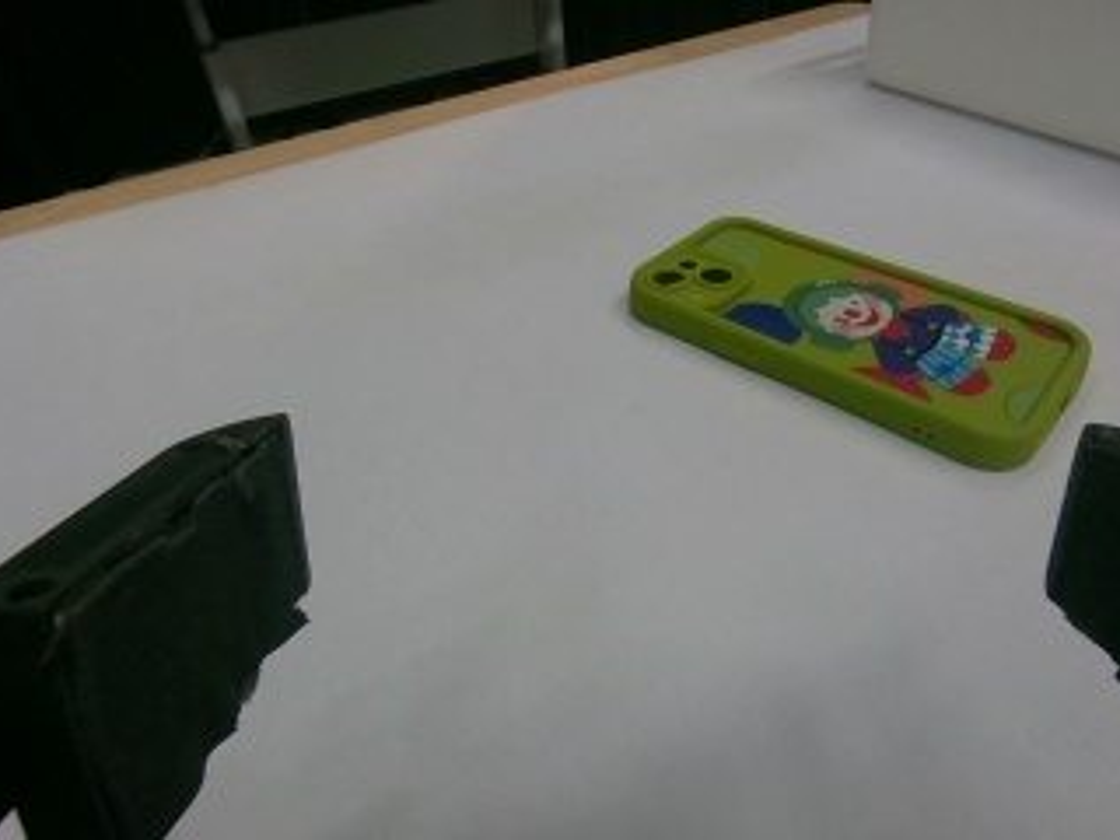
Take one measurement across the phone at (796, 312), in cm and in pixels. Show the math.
Physical span ≈ 15.1 cm
Opposite edges: (650, 259), (1062, 409)
Span in the image = √((1062 − 650)² + (409 − 259)²) = 438 px
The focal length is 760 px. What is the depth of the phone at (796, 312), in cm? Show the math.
Distance = focal length × physical span / span in the image = 760 × 15.1 / 438 = 26.2 cm
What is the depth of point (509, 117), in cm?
46.4
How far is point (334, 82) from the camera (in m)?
1.653
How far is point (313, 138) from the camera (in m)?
0.497
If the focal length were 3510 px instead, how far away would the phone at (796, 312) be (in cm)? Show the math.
Distance = focal length × physical span / span in the image = 3510 × 15.1 / 438 = 121.0 cm
